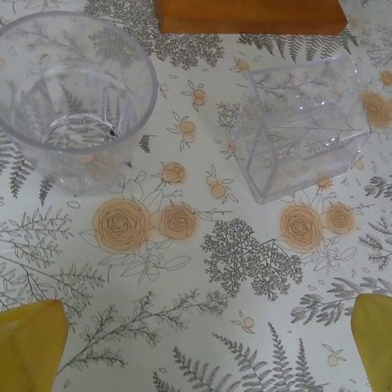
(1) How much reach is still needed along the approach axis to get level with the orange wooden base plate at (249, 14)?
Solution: about 289 mm
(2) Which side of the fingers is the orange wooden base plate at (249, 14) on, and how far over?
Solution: right 43 mm
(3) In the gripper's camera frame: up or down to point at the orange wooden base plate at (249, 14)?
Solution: up
